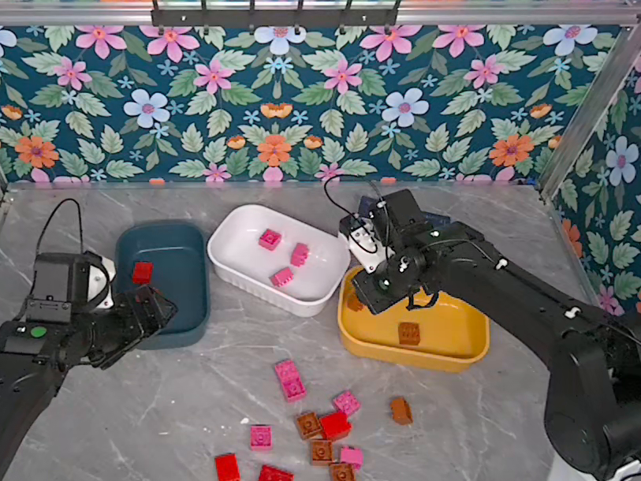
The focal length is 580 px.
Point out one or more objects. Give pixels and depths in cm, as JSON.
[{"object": "pink lego brick cluster", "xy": [261, 436], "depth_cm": 86.7}, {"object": "red lego brick upright", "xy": [227, 466], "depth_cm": 85.4}, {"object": "pink double lego brick", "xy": [292, 384], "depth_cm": 92.5}, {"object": "orange lego brick", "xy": [320, 453], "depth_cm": 85.7}, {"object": "red lego brick", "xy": [335, 427], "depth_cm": 87.9}, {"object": "orange brown lego brick", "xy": [309, 425], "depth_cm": 88.7}]
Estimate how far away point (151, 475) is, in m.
0.859
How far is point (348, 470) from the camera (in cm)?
84.5
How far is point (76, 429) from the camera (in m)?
0.903
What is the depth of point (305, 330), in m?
1.005
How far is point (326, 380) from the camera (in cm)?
95.0
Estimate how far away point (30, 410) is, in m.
0.541
